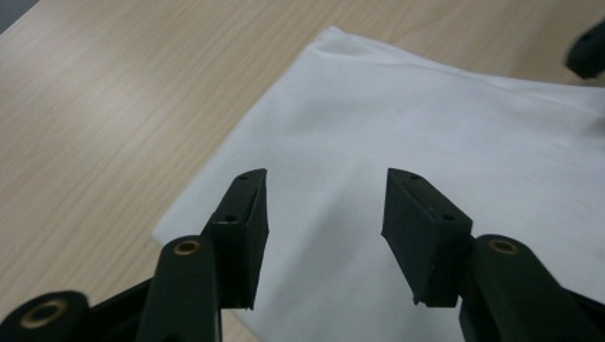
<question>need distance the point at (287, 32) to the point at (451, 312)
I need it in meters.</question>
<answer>Best guess: 0.201m.</answer>
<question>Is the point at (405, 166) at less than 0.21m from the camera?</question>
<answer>yes</answer>
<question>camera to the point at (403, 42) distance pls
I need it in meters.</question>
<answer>0.200m or so.</answer>
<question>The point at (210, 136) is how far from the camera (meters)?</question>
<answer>0.199m, roughly.</answer>
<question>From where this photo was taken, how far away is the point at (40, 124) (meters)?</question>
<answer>The point at (40, 124) sits about 0.237m away.</answer>
